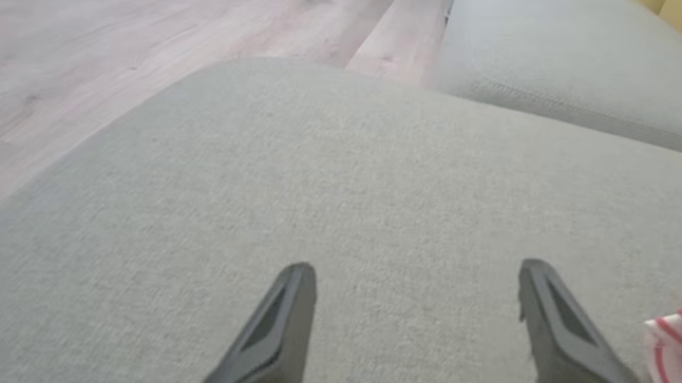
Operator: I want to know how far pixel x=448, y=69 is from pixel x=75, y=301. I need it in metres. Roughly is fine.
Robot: 0.64 metres
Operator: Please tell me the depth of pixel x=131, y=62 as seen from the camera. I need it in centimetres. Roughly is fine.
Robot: 133 centimetres
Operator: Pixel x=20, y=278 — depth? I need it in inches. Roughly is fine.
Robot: 10 inches
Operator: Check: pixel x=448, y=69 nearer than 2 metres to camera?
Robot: yes
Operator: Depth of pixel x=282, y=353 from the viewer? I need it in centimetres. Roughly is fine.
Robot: 8 centimetres
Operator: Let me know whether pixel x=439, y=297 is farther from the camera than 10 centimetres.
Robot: yes
